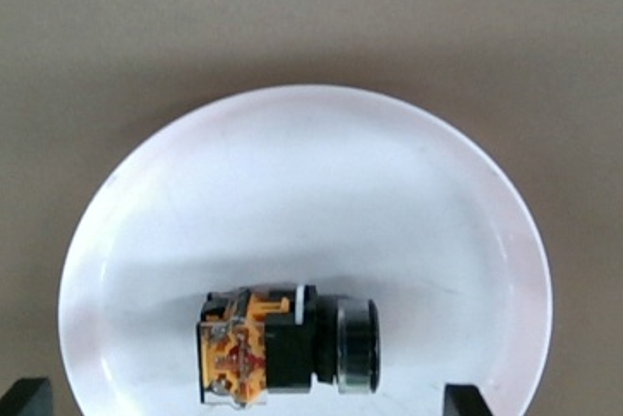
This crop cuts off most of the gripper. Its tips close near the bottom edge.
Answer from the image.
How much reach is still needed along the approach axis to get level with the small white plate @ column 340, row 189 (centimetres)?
10 cm.

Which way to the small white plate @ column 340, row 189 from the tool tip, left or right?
Right.

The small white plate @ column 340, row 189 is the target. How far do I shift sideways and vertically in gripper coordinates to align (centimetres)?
Right: 3 cm, up: 4 cm.

